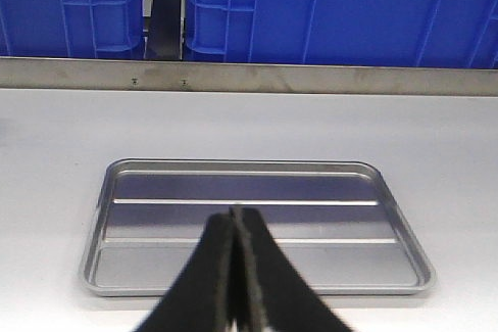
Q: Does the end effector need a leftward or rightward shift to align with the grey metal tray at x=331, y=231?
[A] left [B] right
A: B
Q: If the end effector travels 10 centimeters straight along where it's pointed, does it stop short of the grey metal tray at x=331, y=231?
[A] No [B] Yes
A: B
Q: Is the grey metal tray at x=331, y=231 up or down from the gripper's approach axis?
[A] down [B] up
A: A
